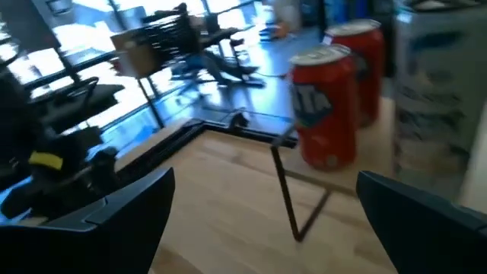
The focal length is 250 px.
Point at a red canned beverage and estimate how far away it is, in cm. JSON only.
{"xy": [323, 86], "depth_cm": 22.4}
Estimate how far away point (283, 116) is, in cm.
261.6
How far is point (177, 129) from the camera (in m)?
0.803
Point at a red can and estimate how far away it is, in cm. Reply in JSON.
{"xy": [358, 34], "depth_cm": 26.8}
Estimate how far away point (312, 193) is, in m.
0.453
